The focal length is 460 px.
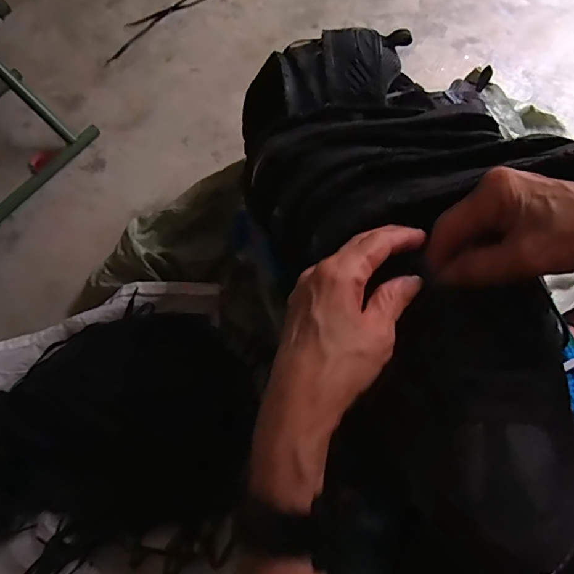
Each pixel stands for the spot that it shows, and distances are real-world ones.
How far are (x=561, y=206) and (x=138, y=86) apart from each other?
0.965 metres

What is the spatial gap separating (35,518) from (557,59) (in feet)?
4.066

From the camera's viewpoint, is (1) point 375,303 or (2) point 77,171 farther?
(2) point 77,171

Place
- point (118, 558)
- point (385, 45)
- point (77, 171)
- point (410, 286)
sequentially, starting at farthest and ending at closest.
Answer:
point (77, 171), point (118, 558), point (385, 45), point (410, 286)

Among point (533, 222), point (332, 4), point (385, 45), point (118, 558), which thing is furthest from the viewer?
point (332, 4)

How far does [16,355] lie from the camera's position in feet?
2.525

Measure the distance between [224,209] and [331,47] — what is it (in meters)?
0.336

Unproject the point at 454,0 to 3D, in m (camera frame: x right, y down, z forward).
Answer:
(0.391, -0.668, 1.017)

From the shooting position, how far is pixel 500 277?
0.884 feet

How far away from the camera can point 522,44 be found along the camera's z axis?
0.957 meters

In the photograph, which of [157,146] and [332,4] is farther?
[332,4]

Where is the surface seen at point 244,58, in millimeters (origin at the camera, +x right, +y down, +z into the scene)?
(-88, -479, 949)

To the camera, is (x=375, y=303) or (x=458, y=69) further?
(x=458, y=69)

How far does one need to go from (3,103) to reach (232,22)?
513mm

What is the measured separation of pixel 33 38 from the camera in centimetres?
100.9

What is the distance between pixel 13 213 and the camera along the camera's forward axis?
901 mm

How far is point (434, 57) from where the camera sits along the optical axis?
3.157ft

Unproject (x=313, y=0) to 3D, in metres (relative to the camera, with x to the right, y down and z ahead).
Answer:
(0.064, -0.683, 1.061)

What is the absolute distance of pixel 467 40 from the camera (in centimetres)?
97.0

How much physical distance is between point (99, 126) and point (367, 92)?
26.58 inches

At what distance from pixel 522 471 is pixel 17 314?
32.00 inches

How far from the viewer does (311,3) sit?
1.058 meters

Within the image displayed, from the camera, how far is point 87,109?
3.244ft
